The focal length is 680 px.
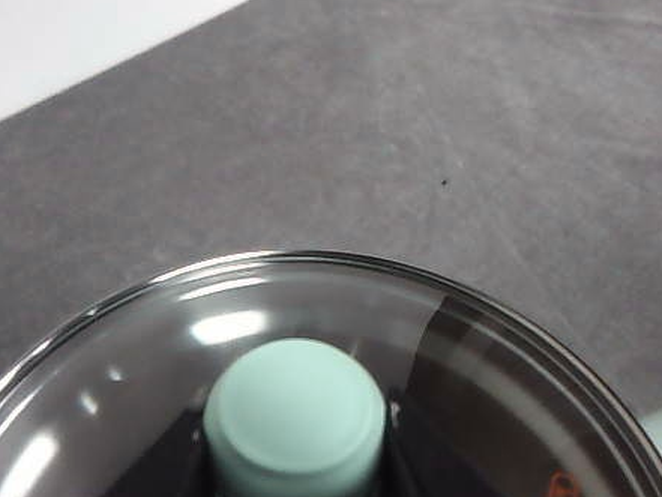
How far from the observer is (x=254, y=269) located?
19.9 cm

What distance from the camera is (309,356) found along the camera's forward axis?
0.390ft

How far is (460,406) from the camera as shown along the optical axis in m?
0.18

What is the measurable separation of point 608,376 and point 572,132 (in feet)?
0.69

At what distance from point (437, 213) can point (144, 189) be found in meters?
0.19

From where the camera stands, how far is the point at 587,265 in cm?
40.6

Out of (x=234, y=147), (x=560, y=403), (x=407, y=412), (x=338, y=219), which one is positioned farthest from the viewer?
(x=234, y=147)

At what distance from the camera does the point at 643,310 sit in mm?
382

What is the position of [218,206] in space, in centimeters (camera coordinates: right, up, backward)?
(-7.2, 2.7, -43.2)

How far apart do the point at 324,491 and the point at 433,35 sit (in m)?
0.55

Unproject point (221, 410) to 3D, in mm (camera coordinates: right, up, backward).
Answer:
(-18, -26, -110)

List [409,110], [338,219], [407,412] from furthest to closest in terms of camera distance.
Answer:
1. [409,110]
2. [338,219]
3. [407,412]

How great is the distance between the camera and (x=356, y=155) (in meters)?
0.47

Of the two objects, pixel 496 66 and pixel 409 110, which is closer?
pixel 409 110

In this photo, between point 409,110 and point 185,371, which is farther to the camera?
point 409,110

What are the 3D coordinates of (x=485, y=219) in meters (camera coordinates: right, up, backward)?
(0.096, 0.018, -0.432)

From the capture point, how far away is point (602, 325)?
37.5cm

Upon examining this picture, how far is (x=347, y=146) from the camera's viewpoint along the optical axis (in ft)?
1.58

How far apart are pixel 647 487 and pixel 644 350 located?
0.759 feet

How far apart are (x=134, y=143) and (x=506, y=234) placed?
0.26 m

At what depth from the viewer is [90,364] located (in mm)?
174

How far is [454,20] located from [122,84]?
0.968 ft
